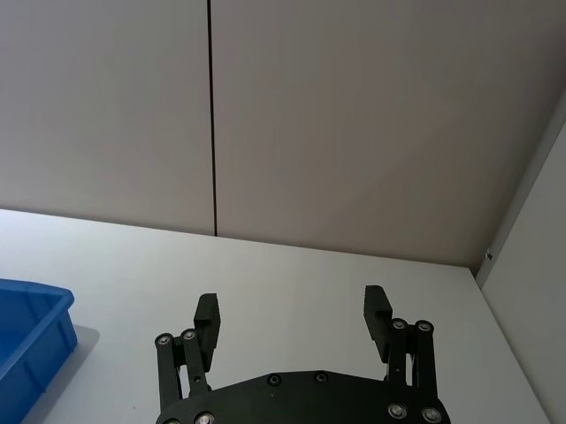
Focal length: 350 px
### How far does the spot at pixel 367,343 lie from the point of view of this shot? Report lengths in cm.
43.0

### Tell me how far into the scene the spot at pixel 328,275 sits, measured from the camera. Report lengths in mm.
530

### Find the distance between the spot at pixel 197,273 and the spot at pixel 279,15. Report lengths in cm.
36.2

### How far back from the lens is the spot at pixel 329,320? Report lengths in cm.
45.7

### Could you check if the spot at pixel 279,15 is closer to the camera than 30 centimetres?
nope

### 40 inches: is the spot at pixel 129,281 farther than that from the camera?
nope

